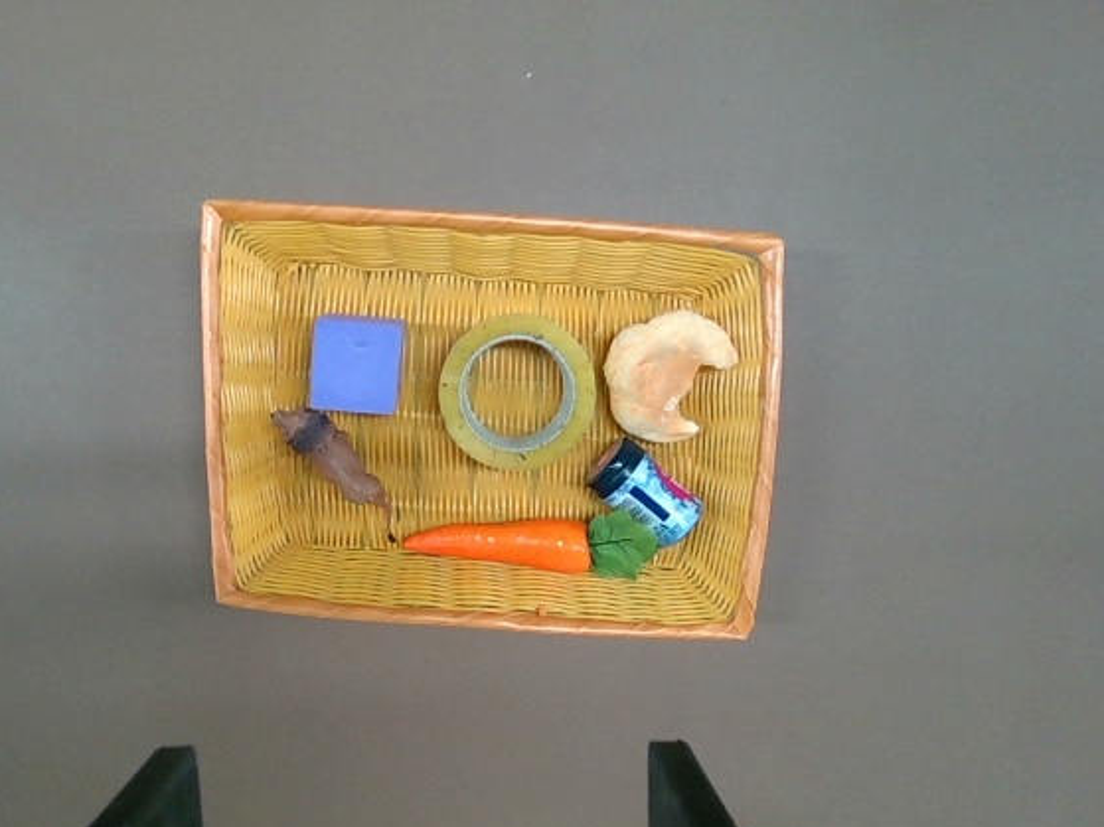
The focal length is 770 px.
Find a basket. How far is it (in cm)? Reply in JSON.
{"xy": [299, 551], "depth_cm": 58.5}
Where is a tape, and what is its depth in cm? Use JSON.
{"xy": [504, 452], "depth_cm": 57.2}
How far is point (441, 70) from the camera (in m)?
0.550
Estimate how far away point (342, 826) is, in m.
0.633
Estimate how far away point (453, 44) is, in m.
0.547
